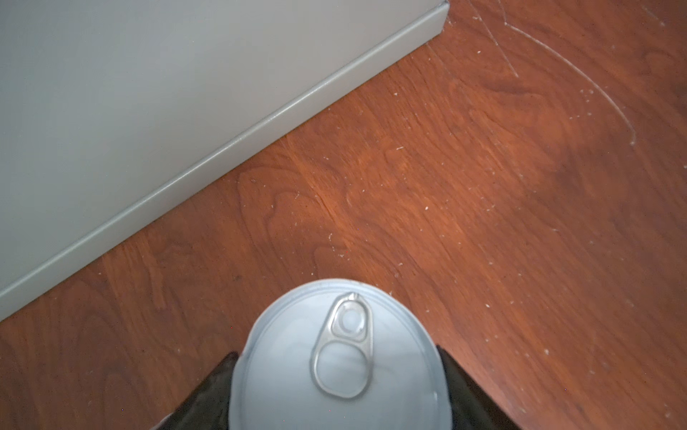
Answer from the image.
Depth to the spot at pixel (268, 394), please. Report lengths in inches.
3.3 inches

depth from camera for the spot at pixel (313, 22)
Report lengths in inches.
4.8 inches

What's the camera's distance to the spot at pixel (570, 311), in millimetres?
137 millimetres

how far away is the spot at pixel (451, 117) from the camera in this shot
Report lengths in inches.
6.6 inches

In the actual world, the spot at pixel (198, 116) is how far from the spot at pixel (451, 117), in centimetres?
15.9 centimetres

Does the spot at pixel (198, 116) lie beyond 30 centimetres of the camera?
no

